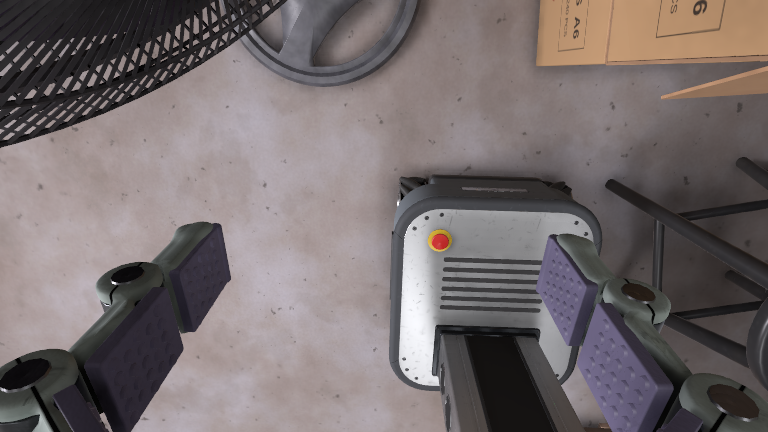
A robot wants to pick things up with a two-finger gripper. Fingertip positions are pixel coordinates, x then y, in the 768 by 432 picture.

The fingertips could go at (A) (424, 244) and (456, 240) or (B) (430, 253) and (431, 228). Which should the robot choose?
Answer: A

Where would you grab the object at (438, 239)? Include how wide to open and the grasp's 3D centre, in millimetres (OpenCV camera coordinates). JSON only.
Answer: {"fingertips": [[426, 244], [454, 237]], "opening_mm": 56, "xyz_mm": [111, 49, 806]}

